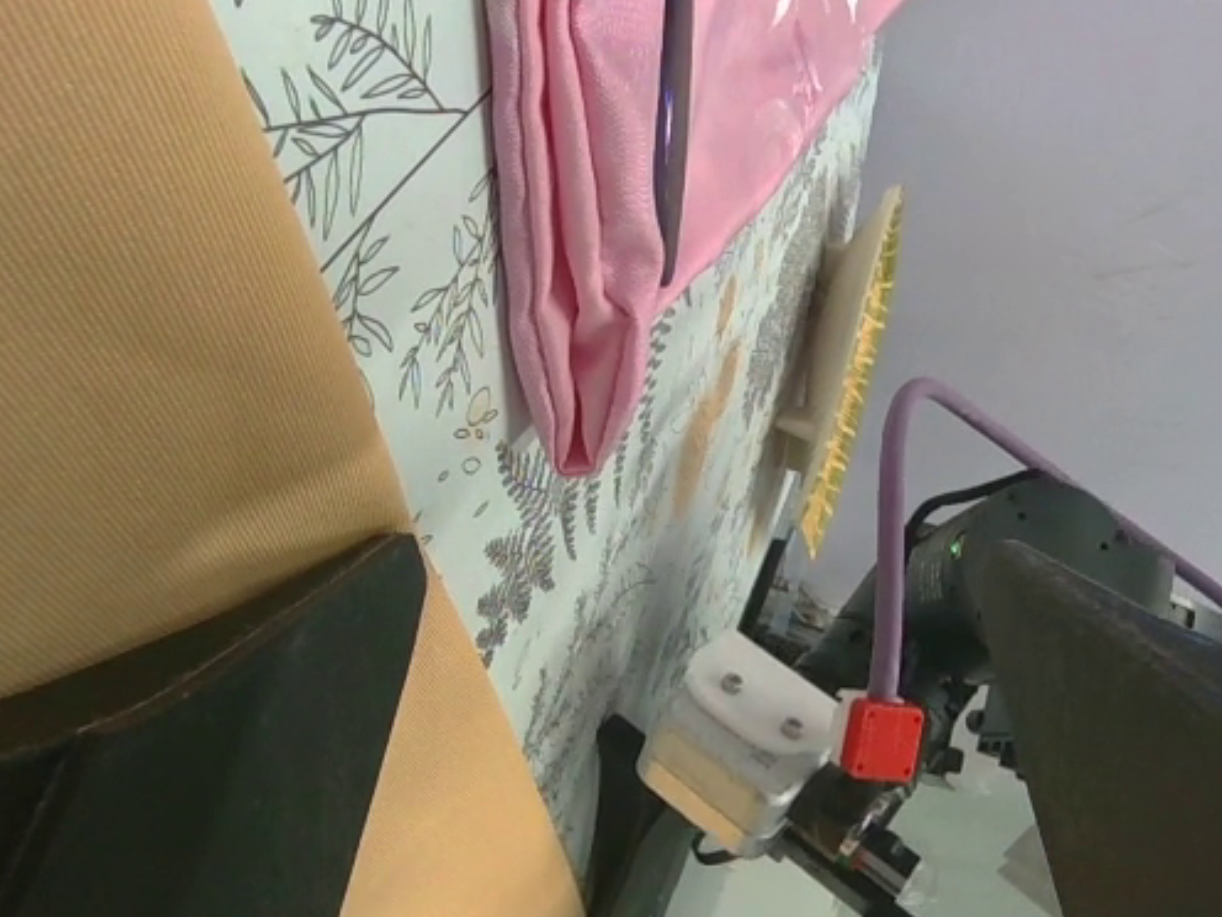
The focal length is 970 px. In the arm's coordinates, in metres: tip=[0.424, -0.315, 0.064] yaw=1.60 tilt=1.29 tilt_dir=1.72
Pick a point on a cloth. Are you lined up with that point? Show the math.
Cloth: pixel (792, 13)
Spot straight below the gripper: (425, 492)
Offset right in the image: about 0.210 m
Offset up in the image: about 0.006 m
Image right, in the arm's axes = (cos(yaw), sin(yaw)) = (cos(1.60), sin(1.60)) = (-0.029, 1.000)
Image up, in the arm's axes = (-sin(yaw), cos(yaw)) = (-1.000, -0.029)
Move = offset right * image right + offset up * image up = 0.210 * (-0.029, 1.000) + 0.006 * (-1.000, -0.029) = (-0.012, 0.210) m
New position = tip + move = (0.424, -0.315) + (-0.012, 0.210) = (0.412, -0.105) m
Length of the move = sqrt((-0.012)^2 + 0.210^2) = 0.210 m
Lined up (within 0.02 m)? 0.210 >= 0.02, so no
